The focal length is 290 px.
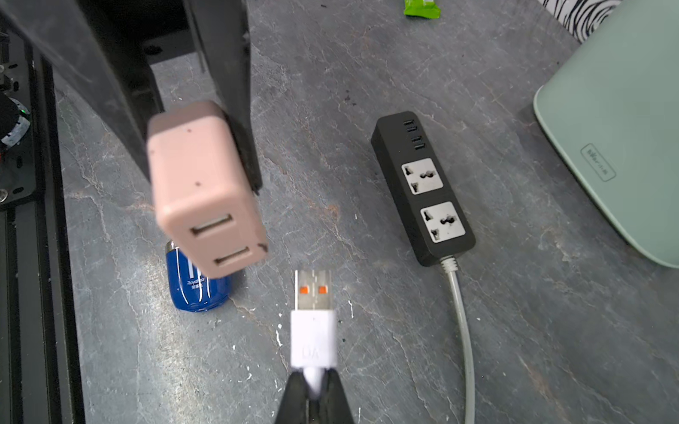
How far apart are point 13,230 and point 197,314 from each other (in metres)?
0.22

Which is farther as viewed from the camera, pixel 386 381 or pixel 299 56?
pixel 299 56

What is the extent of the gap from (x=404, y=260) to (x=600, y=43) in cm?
26.4

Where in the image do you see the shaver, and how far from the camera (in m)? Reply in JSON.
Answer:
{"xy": [196, 286], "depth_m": 0.242}

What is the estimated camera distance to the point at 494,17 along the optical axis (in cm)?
46.3

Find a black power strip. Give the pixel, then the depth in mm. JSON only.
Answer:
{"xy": [420, 188], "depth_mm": 303}

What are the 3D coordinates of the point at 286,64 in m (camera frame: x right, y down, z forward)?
(-0.073, -0.186, 0.392)

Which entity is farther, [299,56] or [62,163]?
[299,56]

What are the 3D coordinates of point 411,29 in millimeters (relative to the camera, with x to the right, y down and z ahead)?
(102, -247, 438)

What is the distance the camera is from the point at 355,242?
306 millimetres

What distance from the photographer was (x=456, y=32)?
44.4cm

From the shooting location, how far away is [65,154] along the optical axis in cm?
30.9

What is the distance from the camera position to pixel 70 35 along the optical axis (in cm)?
7.9

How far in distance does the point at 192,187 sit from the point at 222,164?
1.1 cm

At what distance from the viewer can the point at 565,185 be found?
1.176 ft

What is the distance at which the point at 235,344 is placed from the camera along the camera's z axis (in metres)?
0.26

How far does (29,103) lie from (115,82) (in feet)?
1.29

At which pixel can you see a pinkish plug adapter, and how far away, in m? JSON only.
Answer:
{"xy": [203, 188], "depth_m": 0.075}

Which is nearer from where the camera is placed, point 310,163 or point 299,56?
point 310,163

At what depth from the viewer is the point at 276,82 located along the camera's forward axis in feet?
1.24
